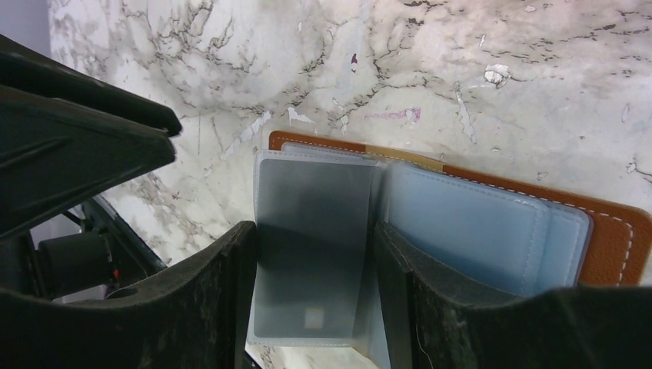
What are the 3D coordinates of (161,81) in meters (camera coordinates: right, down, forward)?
(-0.135, -0.085, 0.268)

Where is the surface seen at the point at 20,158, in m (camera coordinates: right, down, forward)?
(-0.112, -0.010, 0.120)

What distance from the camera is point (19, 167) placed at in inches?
4.80

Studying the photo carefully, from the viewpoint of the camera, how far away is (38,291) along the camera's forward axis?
1.028ft

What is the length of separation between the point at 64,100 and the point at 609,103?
0.181m

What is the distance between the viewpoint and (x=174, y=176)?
27.5 centimetres

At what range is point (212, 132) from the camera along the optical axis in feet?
0.755

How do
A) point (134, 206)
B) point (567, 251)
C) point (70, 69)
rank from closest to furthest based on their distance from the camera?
point (567, 251)
point (70, 69)
point (134, 206)

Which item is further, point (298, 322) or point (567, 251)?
point (298, 322)

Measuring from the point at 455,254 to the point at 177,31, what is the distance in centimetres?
24.2

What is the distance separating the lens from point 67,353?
0.142ft

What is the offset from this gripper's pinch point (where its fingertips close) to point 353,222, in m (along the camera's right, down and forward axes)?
(0.016, -0.003, -0.003)

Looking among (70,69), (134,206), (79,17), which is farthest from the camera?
(79,17)

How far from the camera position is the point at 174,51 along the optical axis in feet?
0.817

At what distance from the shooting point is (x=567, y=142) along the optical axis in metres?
0.105

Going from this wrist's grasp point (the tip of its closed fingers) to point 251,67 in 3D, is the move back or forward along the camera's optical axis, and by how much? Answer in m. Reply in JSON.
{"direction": "forward", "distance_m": 0.047}

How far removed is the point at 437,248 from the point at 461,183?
2.6 cm

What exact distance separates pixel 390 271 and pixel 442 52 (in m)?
0.084

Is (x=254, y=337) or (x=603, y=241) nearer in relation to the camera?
(x=603, y=241)

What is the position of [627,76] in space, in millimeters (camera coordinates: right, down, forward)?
(85, -31, 94)

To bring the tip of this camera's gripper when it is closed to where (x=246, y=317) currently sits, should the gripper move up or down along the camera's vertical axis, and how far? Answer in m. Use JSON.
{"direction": "down", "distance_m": 0.028}

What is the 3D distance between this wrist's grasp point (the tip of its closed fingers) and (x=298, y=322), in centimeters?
4.6

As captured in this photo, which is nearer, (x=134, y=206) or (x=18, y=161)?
(x=18, y=161)

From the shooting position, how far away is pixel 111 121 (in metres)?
0.125

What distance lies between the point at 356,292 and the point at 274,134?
0.097 metres

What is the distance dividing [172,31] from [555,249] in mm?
272

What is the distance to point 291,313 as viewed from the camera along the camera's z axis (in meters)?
0.155
